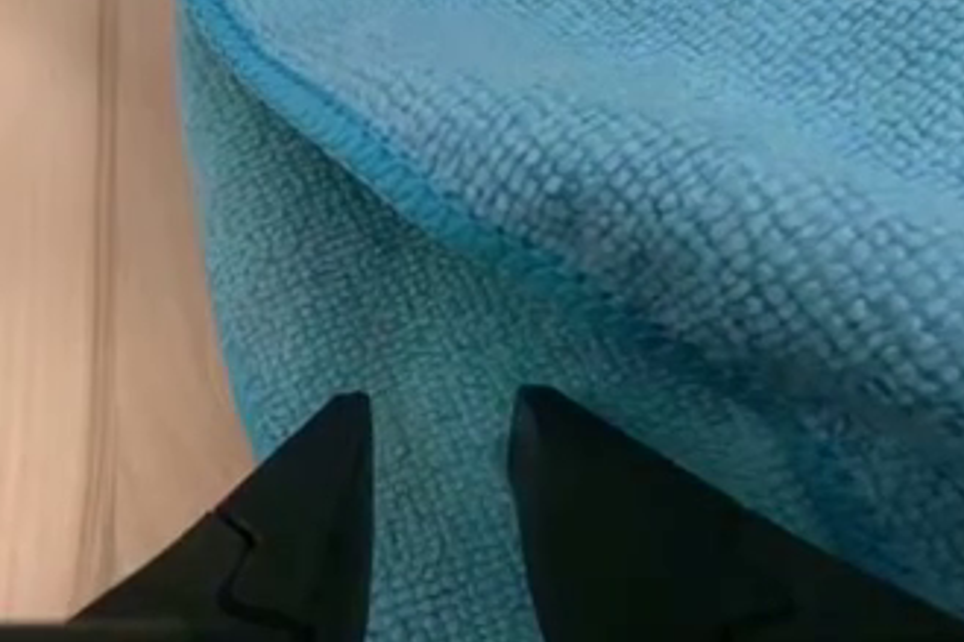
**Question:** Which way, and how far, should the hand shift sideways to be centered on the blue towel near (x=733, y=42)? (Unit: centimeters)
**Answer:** Just about 3.4 cm right.

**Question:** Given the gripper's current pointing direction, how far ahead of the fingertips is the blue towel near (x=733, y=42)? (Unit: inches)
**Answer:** Roughly 0.6 in ahead of the tips.

